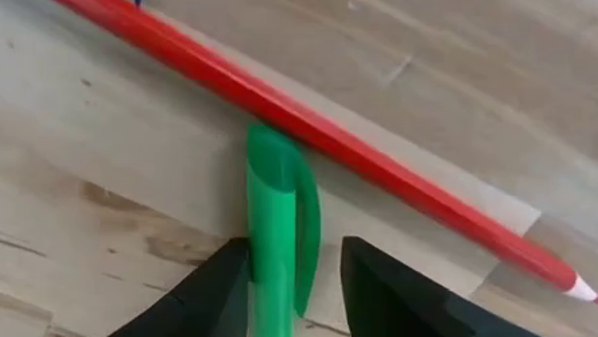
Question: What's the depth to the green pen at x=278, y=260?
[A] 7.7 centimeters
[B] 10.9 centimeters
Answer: B

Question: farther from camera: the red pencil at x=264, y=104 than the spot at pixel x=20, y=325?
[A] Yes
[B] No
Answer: B

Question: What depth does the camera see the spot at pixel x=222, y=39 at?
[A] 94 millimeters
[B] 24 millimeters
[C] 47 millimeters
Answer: A

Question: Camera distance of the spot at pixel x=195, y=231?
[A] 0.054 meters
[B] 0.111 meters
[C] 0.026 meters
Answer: B

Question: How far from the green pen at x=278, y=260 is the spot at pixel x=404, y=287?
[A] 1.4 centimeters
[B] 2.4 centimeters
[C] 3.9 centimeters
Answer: C

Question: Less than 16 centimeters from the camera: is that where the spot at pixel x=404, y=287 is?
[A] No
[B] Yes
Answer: B

